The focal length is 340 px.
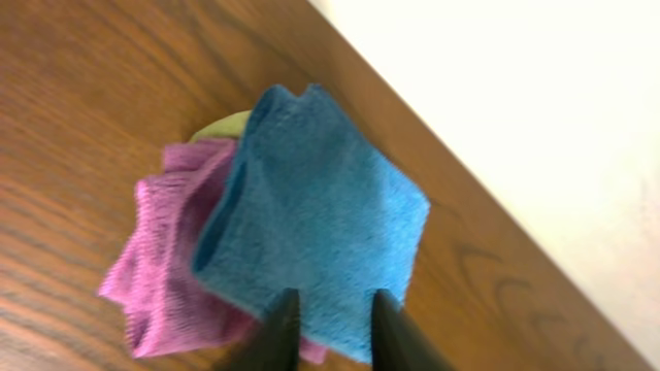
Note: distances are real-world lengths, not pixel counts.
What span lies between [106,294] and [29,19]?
18.3 centimetres

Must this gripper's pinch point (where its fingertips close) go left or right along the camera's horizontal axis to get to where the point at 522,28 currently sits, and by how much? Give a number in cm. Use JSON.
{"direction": "right", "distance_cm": 17.2}

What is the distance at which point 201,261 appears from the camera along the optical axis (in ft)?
0.509

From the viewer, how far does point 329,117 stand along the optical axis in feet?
0.659

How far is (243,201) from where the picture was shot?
6.56 inches

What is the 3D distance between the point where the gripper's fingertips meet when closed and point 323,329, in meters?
0.110

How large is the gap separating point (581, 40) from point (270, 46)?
0.276 m

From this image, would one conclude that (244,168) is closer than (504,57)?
Yes

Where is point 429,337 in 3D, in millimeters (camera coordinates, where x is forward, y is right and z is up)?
(378, 110, -171)

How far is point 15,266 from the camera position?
199 mm

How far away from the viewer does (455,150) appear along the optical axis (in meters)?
0.442

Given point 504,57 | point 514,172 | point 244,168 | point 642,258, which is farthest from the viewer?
point 642,258

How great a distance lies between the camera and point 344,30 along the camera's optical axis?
35.4cm

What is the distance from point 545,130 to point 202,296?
38.7 centimetres

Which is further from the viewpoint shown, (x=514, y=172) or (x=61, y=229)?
(x=514, y=172)

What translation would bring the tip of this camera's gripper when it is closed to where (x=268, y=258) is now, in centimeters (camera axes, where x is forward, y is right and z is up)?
(7.7, -3.2, -0.3)

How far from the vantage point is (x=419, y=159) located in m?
0.400

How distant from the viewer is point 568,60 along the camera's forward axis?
0.308 m

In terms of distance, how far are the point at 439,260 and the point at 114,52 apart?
1.238 ft

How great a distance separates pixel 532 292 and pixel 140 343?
0.528m

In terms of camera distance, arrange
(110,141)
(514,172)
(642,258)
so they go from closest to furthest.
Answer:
(110,141) < (514,172) < (642,258)

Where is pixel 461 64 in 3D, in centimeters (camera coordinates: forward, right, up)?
(34.7, 13.4, 12.7)

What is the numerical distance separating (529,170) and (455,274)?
16.6 cm

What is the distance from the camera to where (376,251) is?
21.8cm

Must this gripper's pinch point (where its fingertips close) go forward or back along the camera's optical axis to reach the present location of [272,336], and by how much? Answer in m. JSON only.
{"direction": "back", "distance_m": 0.030}

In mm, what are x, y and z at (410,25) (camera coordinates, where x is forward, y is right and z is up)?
(331, 78, 160)
